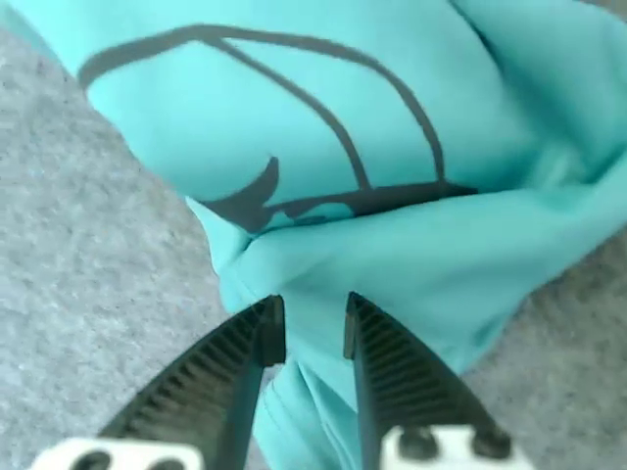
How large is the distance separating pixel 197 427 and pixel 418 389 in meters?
0.044

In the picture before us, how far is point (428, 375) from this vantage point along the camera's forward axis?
0.316ft

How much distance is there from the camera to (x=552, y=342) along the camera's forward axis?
16.8 cm

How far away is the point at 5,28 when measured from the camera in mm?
169

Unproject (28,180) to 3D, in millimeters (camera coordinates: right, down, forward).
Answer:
(-113, -23, 177)

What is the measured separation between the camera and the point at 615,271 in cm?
16.2

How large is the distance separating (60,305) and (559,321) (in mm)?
198

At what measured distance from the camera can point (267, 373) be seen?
0.176 m

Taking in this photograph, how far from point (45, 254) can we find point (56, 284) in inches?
0.52

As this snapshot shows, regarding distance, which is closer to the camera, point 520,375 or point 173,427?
point 173,427

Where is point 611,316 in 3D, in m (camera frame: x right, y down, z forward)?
(0.111, 0.030, 0.165)

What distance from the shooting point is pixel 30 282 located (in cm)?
18.3

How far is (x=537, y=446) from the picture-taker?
0.173 meters

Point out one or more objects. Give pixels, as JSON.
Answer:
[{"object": "teal shirt", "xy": [324, 167]}]

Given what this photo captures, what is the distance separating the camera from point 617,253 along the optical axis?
16.1 centimetres

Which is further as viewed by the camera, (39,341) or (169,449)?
(39,341)

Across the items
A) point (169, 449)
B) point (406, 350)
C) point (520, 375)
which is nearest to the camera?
point (169, 449)

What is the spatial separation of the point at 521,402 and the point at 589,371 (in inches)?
1.09
